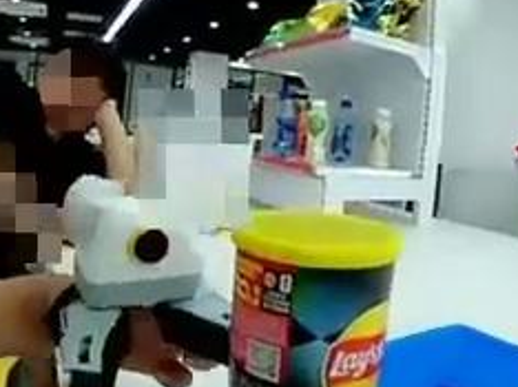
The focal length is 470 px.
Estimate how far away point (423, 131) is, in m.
1.306
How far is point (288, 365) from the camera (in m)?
0.158
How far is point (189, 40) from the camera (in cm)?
560.6
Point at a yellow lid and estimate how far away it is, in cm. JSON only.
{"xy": [304, 239], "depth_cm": 16.6}
